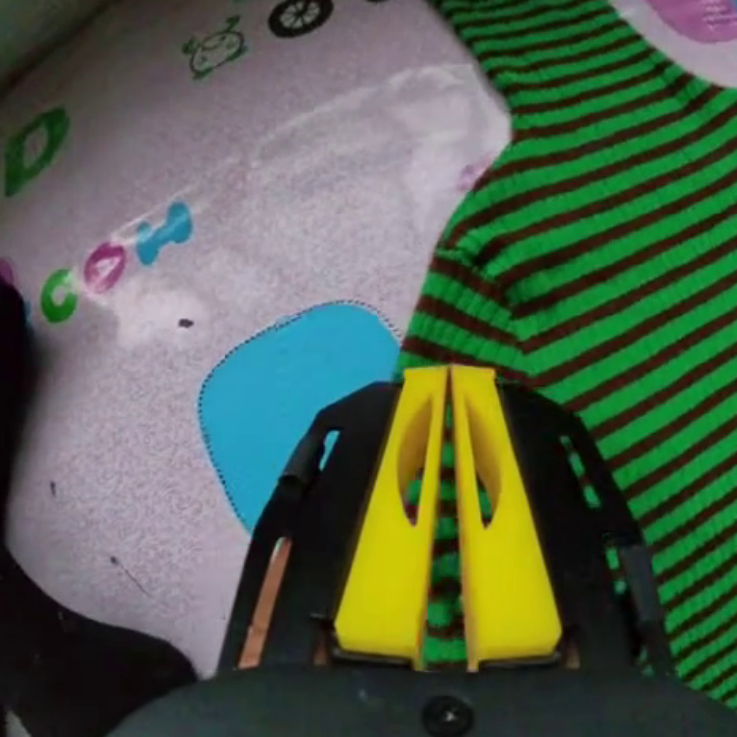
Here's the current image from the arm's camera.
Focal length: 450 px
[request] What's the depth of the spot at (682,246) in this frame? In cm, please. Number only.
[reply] 21
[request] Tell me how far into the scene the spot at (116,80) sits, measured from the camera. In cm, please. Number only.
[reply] 31
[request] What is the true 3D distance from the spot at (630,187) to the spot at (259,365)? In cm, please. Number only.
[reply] 24
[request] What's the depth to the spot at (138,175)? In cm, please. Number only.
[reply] 29
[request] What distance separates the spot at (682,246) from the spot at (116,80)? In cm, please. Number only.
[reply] 45
